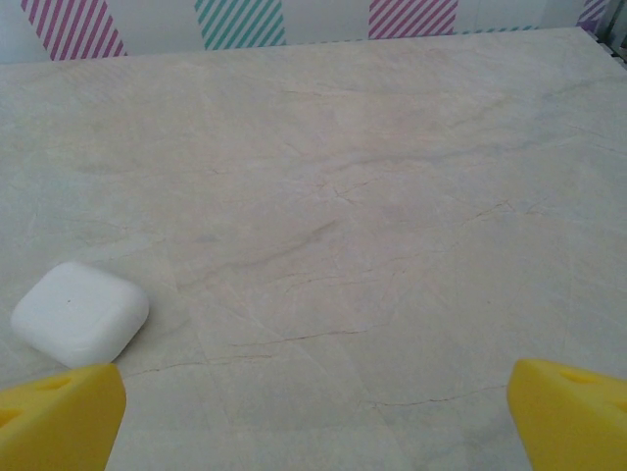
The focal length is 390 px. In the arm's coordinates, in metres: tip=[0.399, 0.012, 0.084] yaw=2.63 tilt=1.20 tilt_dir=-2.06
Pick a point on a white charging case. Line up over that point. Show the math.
White charging case: pixel (80, 312)
Where the gripper would land: (325, 457)
Offset right in the image ~ -0.108 m
Offset up in the image ~ 0.055 m
Image right, in the arm's axes = (cos(yaw), sin(yaw)) = (cos(2.63), sin(2.63)) = (-0.872, 0.490)
Image up, in the arm's axes = (-sin(yaw), cos(yaw)) = (-0.490, -0.872)
Move = offset right * image right + offset up * image up = -0.108 * (-0.872, 0.490) + 0.055 * (-0.490, -0.872) = (0.067, -0.101) m
New position = tip + move = (0.399, 0.012) + (0.067, -0.101) = (0.466, -0.089) m
Length of the move = sqrt(0.067**2 + (-0.101)**2) = 0.121 m
Lined up to begin with (within 0.02 m)? 0.121 >= 0.02, so no
